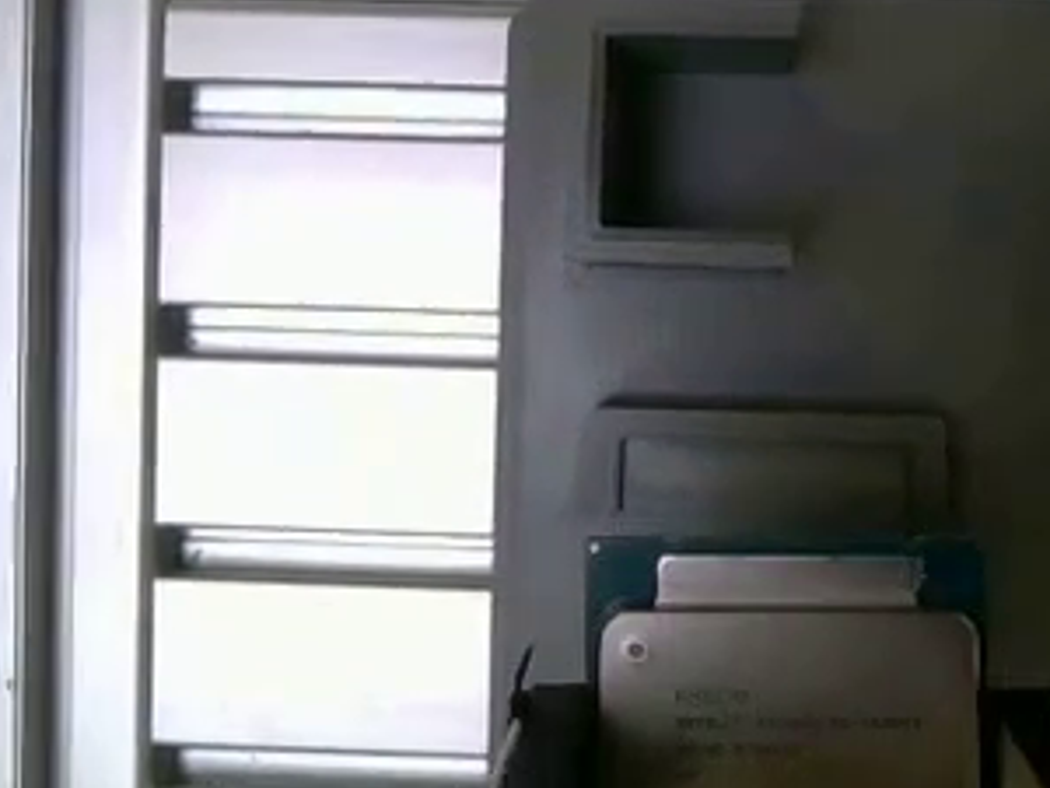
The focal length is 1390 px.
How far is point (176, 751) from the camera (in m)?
0.249
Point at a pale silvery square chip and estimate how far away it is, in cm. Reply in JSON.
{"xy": [789, 754], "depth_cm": 15.3}
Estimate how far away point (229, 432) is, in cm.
24.6
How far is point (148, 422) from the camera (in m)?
0.247
